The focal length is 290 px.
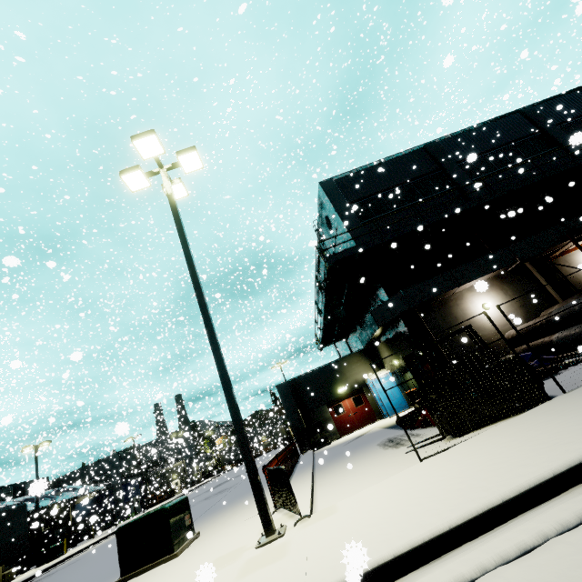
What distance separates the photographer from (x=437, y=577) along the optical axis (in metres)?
2.64

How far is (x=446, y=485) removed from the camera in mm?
4059

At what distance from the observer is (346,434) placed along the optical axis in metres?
20.8

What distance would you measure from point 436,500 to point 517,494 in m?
0.99

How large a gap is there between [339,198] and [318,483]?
624 inches

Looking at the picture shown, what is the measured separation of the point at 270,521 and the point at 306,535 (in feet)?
3.04

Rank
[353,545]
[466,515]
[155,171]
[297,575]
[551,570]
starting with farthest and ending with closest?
[155,171] > [297,575] > [466,515] > [551,570] > [353,545]

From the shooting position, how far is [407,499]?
4156 mm

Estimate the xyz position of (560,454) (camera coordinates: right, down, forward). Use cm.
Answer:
(311, 188, 336)

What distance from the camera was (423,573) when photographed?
2.81m

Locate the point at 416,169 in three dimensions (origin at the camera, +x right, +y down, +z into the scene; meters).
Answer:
(8.55, -8.30, 19.89)

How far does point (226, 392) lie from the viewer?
20.3 feet

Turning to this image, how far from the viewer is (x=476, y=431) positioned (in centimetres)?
674

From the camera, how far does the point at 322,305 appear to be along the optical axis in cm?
1920

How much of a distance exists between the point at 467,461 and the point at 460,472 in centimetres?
40

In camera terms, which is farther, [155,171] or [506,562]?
[155,171]

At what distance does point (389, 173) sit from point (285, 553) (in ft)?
68.3

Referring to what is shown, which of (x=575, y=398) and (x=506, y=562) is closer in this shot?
(x=506, y=562)

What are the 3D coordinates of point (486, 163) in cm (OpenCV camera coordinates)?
(1335, -871, 1983)

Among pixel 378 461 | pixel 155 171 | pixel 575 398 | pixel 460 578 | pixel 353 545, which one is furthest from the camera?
pixel 155 171

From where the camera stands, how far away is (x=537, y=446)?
13.1ft

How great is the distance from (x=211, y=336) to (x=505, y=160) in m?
23.2

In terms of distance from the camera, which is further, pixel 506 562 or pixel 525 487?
pixel 525 487
